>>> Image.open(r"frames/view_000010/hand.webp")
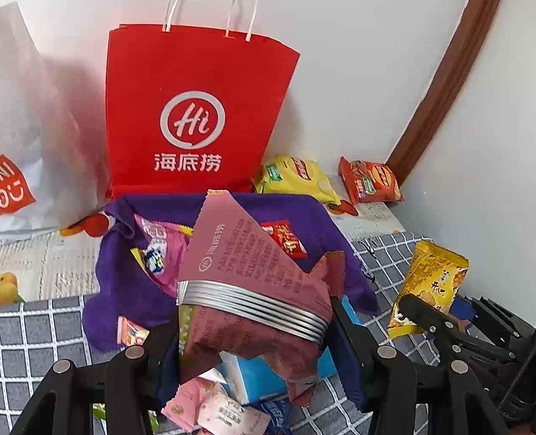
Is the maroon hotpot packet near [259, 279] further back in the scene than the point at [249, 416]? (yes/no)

no

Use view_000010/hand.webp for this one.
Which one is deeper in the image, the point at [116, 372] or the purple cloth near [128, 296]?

the purple cloth near [128, 296]

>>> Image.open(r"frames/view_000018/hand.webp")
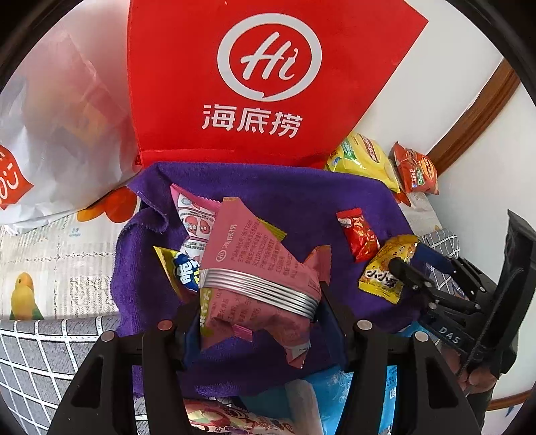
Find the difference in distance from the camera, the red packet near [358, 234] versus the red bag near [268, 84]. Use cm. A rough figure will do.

around 9 cm

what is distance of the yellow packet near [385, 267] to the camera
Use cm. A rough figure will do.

around 20 cm

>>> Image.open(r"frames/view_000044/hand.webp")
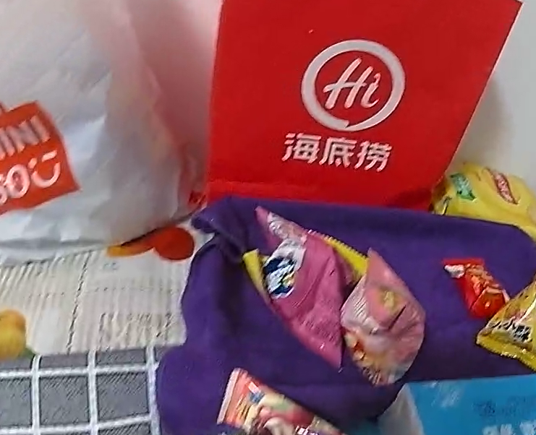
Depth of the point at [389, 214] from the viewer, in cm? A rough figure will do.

around 43 cm

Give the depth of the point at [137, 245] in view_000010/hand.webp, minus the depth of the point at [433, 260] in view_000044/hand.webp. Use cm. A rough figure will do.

-9 cm

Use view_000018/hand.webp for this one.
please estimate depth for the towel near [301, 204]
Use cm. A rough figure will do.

around 24 cm

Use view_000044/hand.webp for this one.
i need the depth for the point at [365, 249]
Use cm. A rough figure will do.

around 42 cm

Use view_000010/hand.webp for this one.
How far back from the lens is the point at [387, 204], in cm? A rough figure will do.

around 76 cm

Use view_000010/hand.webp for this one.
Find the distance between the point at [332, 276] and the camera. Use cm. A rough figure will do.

around 11 cm

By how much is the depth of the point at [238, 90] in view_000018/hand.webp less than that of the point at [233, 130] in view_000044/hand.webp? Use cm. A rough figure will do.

24 cm

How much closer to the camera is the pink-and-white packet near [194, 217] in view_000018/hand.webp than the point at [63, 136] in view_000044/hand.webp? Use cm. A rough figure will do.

18 cm

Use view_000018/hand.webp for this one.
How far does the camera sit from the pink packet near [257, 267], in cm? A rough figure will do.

around 9 cm

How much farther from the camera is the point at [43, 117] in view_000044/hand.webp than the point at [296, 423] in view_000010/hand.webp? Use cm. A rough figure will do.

7 cm

